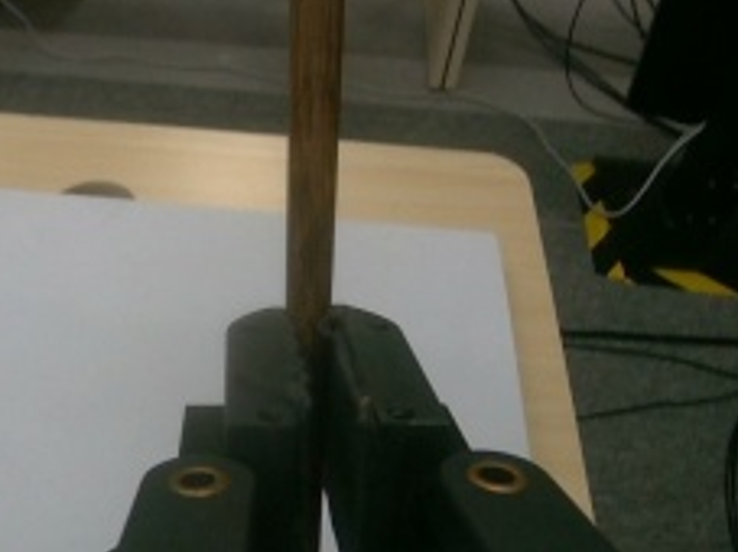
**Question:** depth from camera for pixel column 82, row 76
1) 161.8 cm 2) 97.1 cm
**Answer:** 1) 161.8 cm

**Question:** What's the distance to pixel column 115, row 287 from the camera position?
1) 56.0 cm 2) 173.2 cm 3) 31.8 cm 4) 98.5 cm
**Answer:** 3) 31.8 cm

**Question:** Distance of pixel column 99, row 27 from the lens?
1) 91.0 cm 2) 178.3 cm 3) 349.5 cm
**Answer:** 2) 178.3 cm

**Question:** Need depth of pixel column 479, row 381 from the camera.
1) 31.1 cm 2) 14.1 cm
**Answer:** 1) 31.1 cm

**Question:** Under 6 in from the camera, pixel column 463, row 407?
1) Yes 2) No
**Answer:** 2) No

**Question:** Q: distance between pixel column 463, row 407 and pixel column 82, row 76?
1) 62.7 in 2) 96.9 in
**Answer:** 1) 62.7 in

